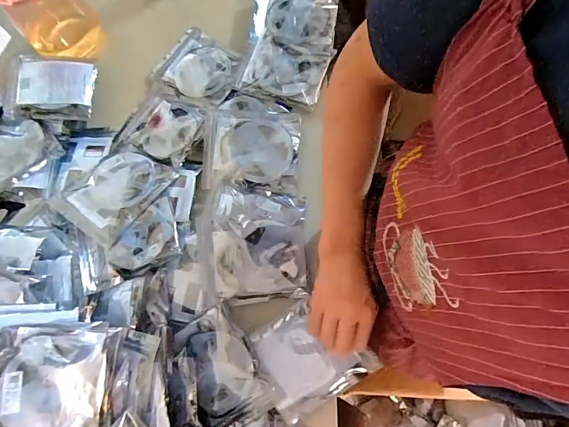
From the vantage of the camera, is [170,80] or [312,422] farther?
[170,80]

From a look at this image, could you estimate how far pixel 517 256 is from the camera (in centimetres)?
20.2

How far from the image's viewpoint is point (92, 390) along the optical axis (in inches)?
15.25

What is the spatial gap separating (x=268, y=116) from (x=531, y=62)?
0.402 meters

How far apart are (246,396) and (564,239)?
409 mm

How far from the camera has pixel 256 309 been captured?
1.601 feet

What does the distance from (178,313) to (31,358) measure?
0.567ft

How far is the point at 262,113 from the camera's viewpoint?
554mm

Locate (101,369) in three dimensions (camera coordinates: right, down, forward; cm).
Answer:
(-21.0, 18.0, 40.1)

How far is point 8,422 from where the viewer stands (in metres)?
0.346

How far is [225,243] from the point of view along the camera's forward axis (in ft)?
1.612

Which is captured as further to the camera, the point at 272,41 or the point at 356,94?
the point at 272,41

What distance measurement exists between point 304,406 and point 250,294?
0.159m

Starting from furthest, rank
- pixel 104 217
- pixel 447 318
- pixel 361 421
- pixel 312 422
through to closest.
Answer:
1. pixel 361 421
2. pixel 104 217
3. pixel 312 422
4. pixel 447 318

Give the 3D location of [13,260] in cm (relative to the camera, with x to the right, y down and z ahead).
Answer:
(-37.1, 6.5, 47.7)

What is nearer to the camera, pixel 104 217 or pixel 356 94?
pixel 356 94

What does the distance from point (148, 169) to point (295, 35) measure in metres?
0.337

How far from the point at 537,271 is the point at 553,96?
0.311 ft

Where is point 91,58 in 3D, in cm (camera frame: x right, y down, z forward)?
(-34.6, -27.8, 62.4)

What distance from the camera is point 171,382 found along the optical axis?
450 millimetres

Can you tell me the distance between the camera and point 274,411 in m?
0.456

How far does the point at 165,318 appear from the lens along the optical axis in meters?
0.494

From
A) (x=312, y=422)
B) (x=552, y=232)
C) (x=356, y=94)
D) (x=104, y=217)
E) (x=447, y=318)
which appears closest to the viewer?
(x=552, y=232)
